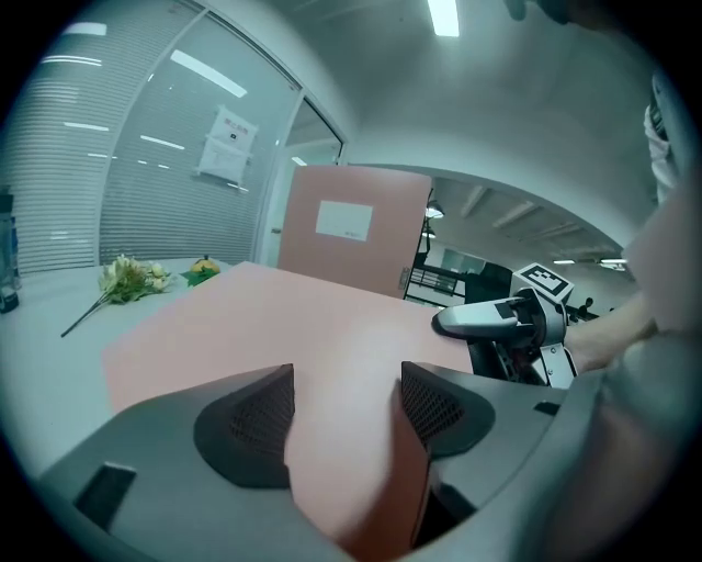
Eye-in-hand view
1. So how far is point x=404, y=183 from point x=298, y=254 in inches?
roughly 8.3 inches
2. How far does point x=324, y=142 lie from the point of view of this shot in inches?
roughly 68.4 inches
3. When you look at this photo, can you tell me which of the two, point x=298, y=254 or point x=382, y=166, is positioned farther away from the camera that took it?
point x=382, y=166
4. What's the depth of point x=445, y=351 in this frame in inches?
roughly 4.7 inches
